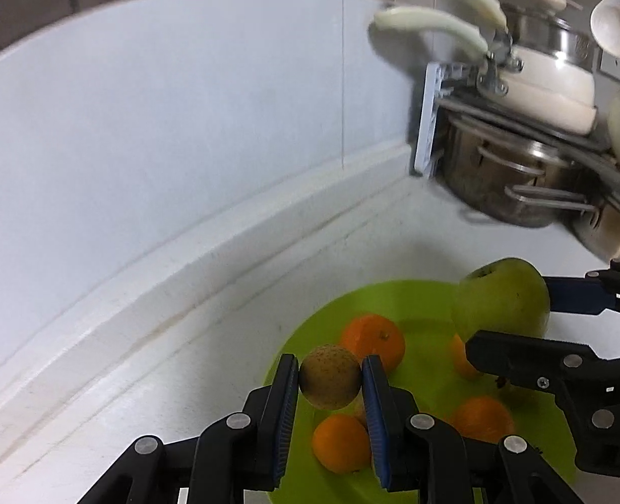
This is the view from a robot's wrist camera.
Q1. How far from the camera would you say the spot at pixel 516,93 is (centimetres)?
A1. 25.9 cm

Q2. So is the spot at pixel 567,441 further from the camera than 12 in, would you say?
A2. no

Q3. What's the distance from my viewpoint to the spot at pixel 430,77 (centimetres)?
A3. 31.0 cm

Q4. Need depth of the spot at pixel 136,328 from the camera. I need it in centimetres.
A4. 21.8 cm

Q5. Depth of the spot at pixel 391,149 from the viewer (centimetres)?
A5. 37.8 cm

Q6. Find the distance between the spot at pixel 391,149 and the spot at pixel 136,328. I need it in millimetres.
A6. 350 mm

